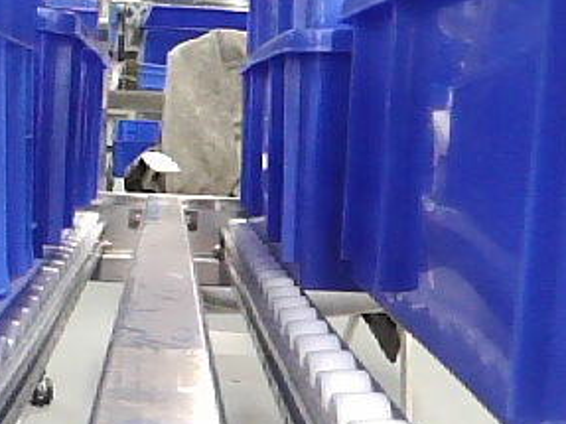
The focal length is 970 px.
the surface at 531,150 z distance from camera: 12.1 in
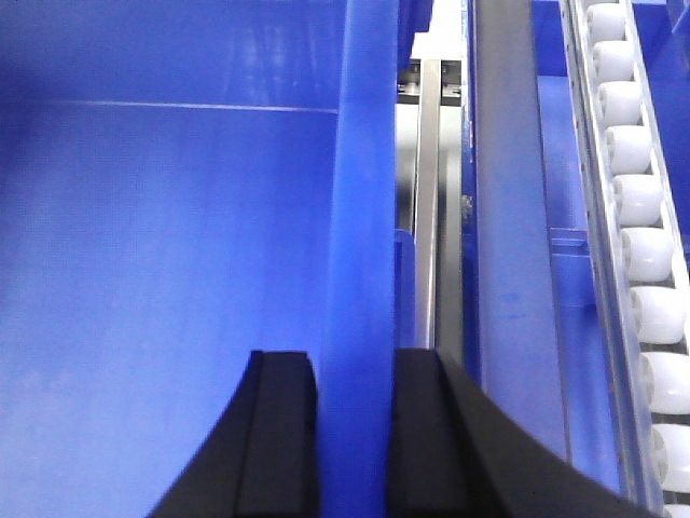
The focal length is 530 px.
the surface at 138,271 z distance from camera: 11.4 in
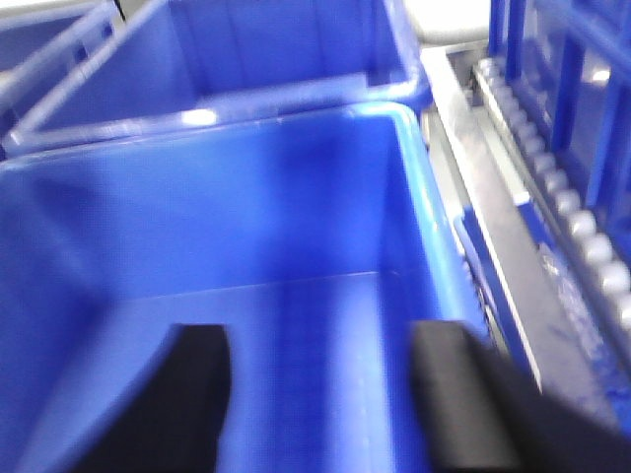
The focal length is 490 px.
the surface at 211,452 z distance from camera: 3.5 in
